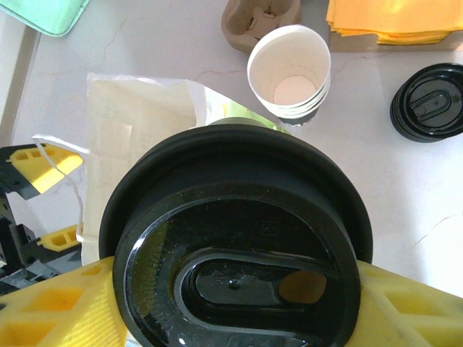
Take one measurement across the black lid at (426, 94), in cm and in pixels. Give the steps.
Actual size ≈ 9.1 cm
Edges: (426, 67), (426, 142)
Size in pixels = 142 - 67 = 75 px
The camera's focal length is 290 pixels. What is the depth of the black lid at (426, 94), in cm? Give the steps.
Distance from the camera = focal length · actual size / size in pixels = 290 · 9.1 / 75 = 35.2 cm
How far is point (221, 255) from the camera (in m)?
0.079
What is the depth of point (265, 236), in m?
0.080
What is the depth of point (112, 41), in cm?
55.8
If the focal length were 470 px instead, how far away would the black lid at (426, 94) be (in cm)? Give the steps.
Distance from the camera = focal length · actual size / size in pixels = 470 · 9.1 / 75 = 57.0 cm
